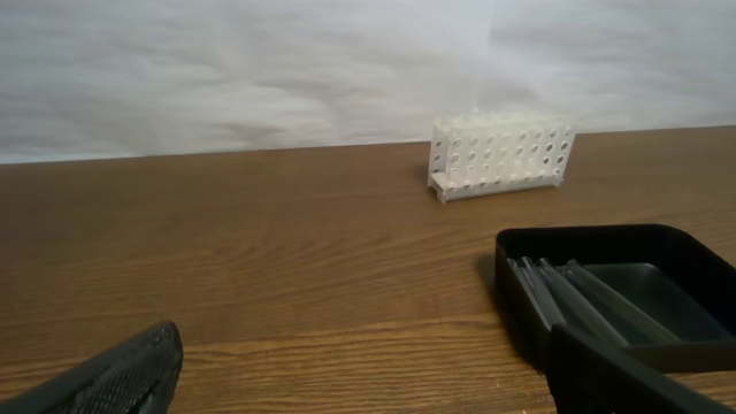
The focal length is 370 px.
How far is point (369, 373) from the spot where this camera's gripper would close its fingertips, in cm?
19.7

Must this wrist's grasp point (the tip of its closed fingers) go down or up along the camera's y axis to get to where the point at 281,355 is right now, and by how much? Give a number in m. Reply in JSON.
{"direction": "down", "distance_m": 0.078}

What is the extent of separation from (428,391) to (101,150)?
1.981ft

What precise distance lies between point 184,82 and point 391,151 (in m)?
0.333

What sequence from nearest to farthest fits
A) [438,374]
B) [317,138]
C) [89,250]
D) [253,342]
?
[438,374], [253,342], [89,250], [317,138]

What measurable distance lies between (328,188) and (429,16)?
0.292m

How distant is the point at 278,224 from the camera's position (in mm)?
439

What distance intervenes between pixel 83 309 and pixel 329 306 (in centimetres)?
21.8

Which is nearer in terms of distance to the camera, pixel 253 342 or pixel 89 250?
pixel 253 342

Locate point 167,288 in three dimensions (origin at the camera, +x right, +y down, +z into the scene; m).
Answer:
(-0.182, 0.075, 0.350)

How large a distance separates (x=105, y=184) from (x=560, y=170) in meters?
0.627

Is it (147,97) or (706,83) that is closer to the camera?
(147,97)

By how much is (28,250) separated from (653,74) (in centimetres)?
93.4

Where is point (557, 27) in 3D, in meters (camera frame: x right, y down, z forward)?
(0.305, -0.280, 0.570)

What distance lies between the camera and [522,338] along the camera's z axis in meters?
0.298

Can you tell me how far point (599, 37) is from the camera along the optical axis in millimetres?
588

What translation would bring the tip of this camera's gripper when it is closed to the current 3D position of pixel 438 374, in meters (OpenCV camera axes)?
(0.058, 0.086, 0.176)

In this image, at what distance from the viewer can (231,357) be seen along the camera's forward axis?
0.287 m

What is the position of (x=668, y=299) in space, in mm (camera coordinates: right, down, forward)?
(277, 82, 331)

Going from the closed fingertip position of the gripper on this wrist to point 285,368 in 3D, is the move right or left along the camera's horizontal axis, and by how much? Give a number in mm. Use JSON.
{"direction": "left", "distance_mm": 56}

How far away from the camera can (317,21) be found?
0.529 meters

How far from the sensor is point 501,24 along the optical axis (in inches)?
22.00

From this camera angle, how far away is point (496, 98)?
24.34 inches

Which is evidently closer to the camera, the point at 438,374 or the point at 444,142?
the point at 438,374

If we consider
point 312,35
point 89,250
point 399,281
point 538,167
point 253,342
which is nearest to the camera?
point 253,342

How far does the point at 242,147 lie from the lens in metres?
0.616

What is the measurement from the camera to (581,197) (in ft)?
1.606
